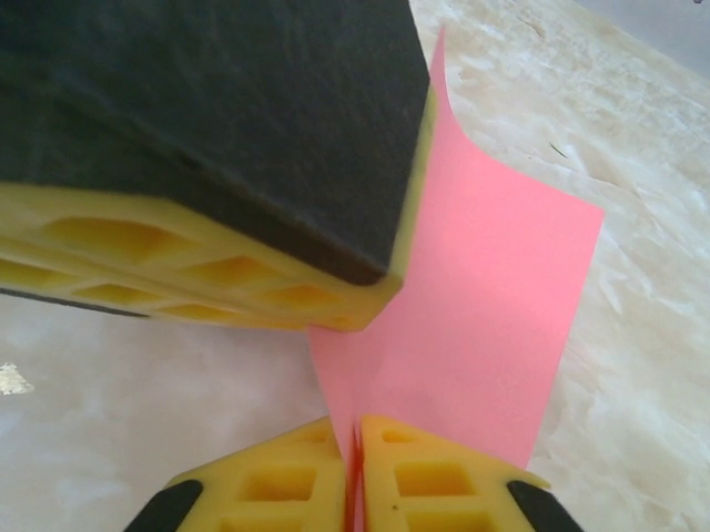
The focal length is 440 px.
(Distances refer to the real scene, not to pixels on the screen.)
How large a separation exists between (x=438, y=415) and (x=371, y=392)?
23mm

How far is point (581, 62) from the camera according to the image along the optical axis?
0.331 m

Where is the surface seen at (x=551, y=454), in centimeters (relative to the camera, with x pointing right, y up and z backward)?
(6.4, -6.0, -14.0)

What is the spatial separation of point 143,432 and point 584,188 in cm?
23.2

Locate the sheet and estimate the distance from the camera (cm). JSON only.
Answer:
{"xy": [489, 310], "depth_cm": 16.1}

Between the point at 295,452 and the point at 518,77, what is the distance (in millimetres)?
287

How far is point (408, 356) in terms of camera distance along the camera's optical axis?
0.471 ft

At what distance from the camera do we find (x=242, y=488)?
0.065 m

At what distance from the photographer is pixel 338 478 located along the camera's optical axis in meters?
0.065

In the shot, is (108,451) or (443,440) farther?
(108,451)

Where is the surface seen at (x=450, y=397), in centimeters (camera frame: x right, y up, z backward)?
(3.1, -4.1, -14.1)

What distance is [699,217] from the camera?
25.5cm

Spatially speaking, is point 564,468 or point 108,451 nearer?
point 108,451

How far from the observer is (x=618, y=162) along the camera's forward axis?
26.1 cm

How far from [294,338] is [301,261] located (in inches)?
3.86

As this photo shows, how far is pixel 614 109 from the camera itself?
0.990 ft

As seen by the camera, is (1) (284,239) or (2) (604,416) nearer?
(1) (284,239)

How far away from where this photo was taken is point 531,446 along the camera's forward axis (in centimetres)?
14.0
